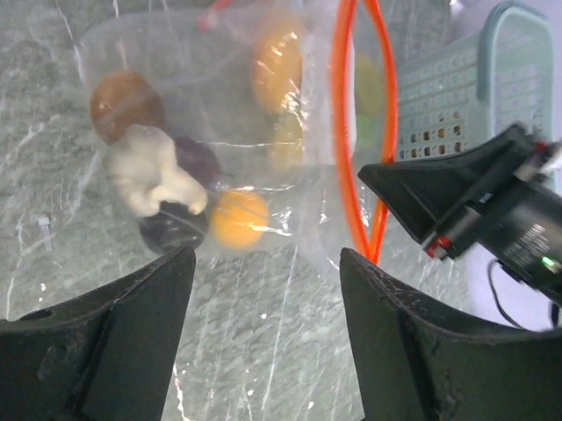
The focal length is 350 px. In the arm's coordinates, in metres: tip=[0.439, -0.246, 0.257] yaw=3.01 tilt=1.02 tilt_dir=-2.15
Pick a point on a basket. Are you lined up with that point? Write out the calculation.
Basket: pixel (486, 82)
Spot straight below the gripper: (160, 235)
Error right in the image ≈ 0.337 m
Error up in the image ≈ 0.175 m
Image right, in the arm's axes = (cos(yaw), sin(yaw)) = (cos(3.01), sin(3.01)) = (-0.991, 0.131)
Image up, in the arm's axes = (-sin(yaw), cos(yaw)) = (-0.131, -0.991)
Move = error right × image right + error up × image up = 0.337 × (-0.991, 0.131) + 0.175 × (-0.131, -0.991) = (-0.357, -0.129) m
Goal = tip + move = (0.439, -0.246) + (-0.357, -0.129) = (0.082, -0.375) m
Distance to move = √((-0.357)² + (-0.129)²) = 0.380 m
Lined up (within 0.02 m)? 0.380 ≥ 0.02, so no
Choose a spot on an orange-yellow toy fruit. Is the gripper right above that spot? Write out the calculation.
Orange-yellow toy fruit: pixel (241, 215)
Spot straight below the gripper: (160, 235)
Error right in the image ≈ 0.080 m
Error up in the image ≈ 0.020 m
Image right, in the arm's axes = (cos(yaw), sin(yaw)) = (cos(3.01), sin(3.01)) = (-0.991, 0.131)
Image up, in the arm's axes = (-sin(yaw), cos(yaw)) = (-0.131, -0.991)
Move = error right × image right + error up × image up = 0.080 × (-0.991, 0.131) + 0.020 × (-0.131, -0.991) = (-0.082, -0.009) m
Goal = tip + move = (0.439, -0.246) + (-0.082, -0.009) = (0.357, -0.255) m
Distance to move = √((-0.082)² + (-0.009)²) = 0.082 m
Lined up (within 0.02 m)? 0.082 ≥ 0.02, so no
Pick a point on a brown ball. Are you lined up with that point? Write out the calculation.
Brown ball: pixel (124, 100)
Spot straight below the gripper: (160, 235)
Error right in the image ≈ -0.029 m
Error up in the image ≈ 0.124 m
Image right, in the arm's axes = (cos(yaw), sin(yaw)) = (cos(3.01), sin(3.01)) = (-0.991, 0.131)
Image up, in the arm's axes = (-sin(yaw), cos(yaw)) = (-0.131, -0.991)
Move = error right × image right + error up × image up = -0.029 × (-0.991, 0.131) + 0.124 × (-0.131, -0.991) = (0.012, -0.127) m
Goal = tip + move = (0.439, -0.246) + (0.012, -0.127) = (0.451, -0.373) m
Distance to move = √(0.012² + (-0.127)²) = 0.128 m
Lined up (within 0.02 m)? 0.128 ≥ 0.02, so no
